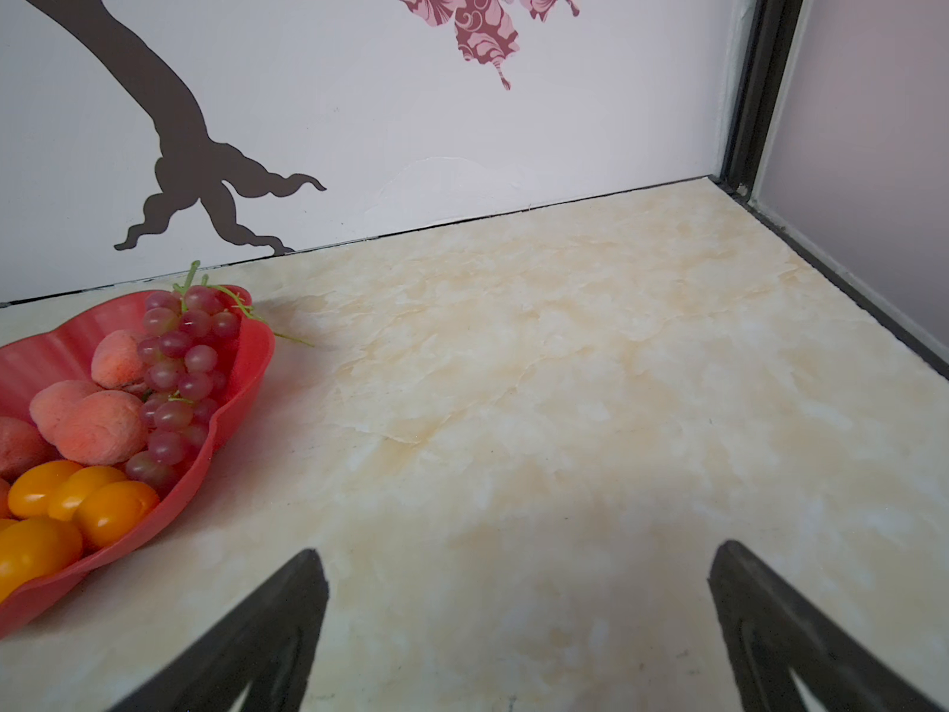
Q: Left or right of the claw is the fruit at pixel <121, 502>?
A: left
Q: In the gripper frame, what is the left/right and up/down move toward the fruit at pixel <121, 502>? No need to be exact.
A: left 20 centimeters; down 8 centimeters
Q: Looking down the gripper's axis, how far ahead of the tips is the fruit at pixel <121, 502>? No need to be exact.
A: roughly 9 centimeters
